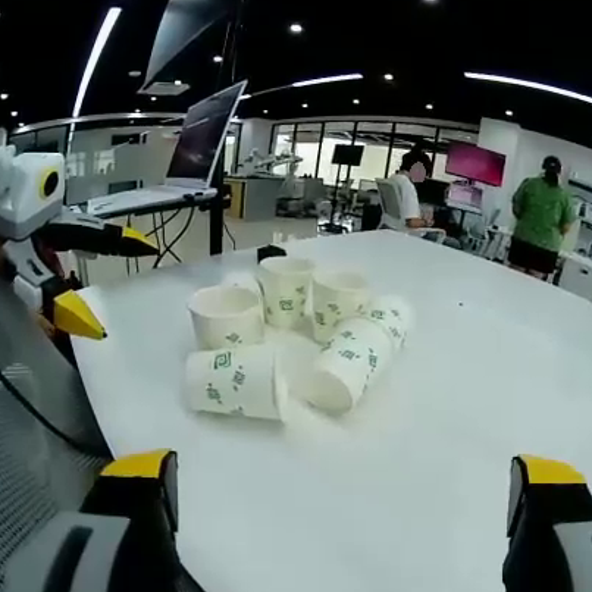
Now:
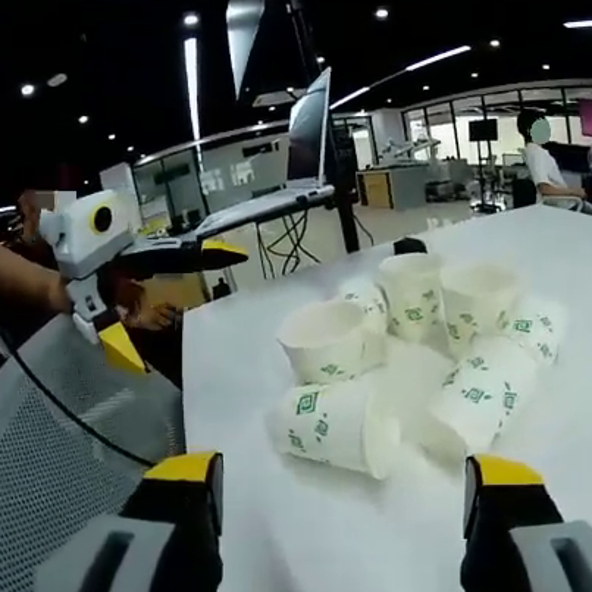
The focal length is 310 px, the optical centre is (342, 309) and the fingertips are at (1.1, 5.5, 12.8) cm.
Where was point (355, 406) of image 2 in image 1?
[264, 362]
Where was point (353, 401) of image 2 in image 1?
[262, 358]
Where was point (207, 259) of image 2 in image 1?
[120, 245]
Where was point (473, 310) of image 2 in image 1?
[338, 301]
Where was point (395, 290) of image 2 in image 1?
[272, 284]
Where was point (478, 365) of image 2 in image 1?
[347, 336]
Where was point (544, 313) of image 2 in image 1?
[395, 307]
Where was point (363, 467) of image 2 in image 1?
[274, 412]
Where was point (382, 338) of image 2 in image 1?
[261, 321]
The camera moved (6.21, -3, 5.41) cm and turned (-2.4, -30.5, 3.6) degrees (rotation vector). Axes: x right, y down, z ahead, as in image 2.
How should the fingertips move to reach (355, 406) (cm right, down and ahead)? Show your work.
Match in image 1: (264, 362)
Lens distortion: small
Corrected for the turn = (264, 362) rotated by (2.4, 30.5, -3.6) degrees = (436, 349)
Parallax in x = 436 − 355 = 81 px
Pixels from centre = 436 − 342 = 94 px
Depth = (focal length × move right − pixels from centre × move ahead) / parallax = (310 × 6.21 − 94 × 5.41) / 81 = (1925.1 − 508.54) / 81 = 1416.56 / 81 = 17.5 cm
Right of the camera ≈ 0.8 cm
Down from the camera ≈ 5.7 cm
Offset = (right, down, depth) − fingertips = (0.8, 5.7, 17.5) − (1.1, 5.5, 12.8) = (-0.3, 0.2, 4.7) cm
Between the fingers? no
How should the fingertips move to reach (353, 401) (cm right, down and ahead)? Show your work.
Match in image 1: (262, 358)
Lens distortion: small
Corrected for the turn = (262, 358) rotated by (2.4, 30.5, -3.6) degrees = (434, 345)
Parallax in x = 434 − 353 = 81 px
Pixels from centre = 434 − 342 = 92 px
Depth = (focal length × move right − pixels from centre × move ahead) / parallax = (310 × 6.21 − 92 × 5.41) / 81 = (1925.1 − 497.72) / 81 = 1427.38 / 81 = 17.6 cm
Right of the camera ≈ 0.7 cm
Down from the camera ≈ 5.5 cm
Offset = (right, down, depth) − fingertips = (0.7, 5.5, 17.6) − (1.1, 5.5, 12.8) = (-0.4, 0.0, 4.8) cm
Between the fingers? no
